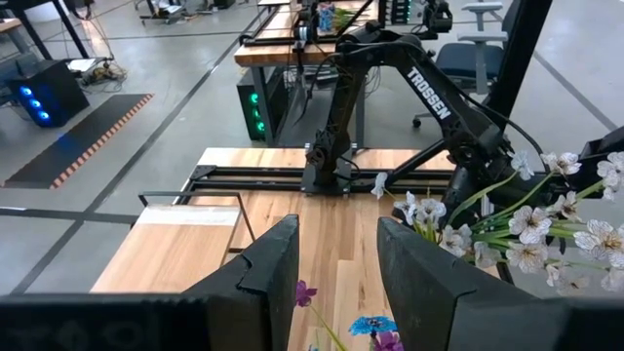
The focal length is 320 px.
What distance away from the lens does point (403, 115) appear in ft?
8.59

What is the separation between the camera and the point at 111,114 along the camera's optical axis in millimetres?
3013

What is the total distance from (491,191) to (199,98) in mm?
3126

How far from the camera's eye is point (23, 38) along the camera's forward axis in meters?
3.15

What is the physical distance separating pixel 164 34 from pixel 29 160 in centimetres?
300.0

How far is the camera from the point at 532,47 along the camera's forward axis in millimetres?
545

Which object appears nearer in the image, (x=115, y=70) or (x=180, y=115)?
(x=180, y=115)

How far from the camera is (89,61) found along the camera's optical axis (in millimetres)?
3511

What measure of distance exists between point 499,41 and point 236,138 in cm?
198.1

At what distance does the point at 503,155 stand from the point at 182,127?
2.73 meters

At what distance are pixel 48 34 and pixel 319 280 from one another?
4922mm

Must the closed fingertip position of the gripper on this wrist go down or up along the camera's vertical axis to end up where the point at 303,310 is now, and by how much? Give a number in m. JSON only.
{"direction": "down", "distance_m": 0.230}

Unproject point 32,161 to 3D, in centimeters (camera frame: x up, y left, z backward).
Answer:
(13.4, 227.0, -251.5)

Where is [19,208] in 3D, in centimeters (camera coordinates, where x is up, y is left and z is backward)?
(-20.7, 202.2, -213.8)

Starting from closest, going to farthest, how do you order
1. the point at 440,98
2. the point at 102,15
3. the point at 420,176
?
the point at 440,98
the point at 420,176
the point at 102,15

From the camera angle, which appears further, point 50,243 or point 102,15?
point 102,15

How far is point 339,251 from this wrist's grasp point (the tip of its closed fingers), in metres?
0.59

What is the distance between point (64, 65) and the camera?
295.8cm

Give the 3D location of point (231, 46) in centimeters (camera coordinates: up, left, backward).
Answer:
(174.5, 109.3, -416.1)

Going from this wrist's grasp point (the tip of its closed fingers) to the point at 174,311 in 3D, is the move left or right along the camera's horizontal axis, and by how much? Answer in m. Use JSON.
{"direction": "left", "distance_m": 0.025}

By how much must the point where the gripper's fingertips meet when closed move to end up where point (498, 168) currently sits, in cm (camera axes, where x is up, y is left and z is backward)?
(3.4, -27.0, -36.6)

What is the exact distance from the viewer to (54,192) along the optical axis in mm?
2225

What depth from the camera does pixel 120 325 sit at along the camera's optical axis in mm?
34

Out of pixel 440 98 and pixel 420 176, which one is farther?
pixel 420 176

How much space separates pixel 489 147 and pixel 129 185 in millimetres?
2372

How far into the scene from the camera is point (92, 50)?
3810 mm

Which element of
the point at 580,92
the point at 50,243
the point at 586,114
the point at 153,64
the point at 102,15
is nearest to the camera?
the point at 50,243
